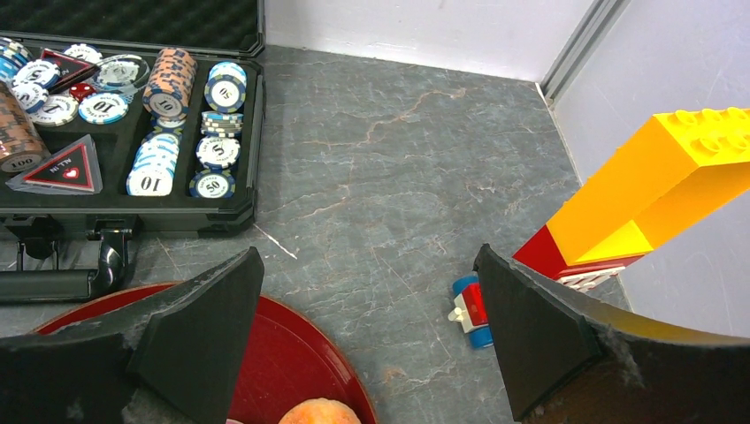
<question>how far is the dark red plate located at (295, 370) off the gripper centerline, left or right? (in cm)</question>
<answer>Should be 6.0 cm to the left.</answer>
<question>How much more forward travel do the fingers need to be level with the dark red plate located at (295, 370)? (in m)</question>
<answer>0.013 m or so.</answer>
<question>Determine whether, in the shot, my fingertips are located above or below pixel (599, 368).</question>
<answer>In the shot, the fingertips are above pixel (599, 368).</answer>
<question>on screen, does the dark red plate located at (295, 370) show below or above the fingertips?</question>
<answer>In the photo, the dark red plate located at (295, 370) is below the fingertips.</answer>
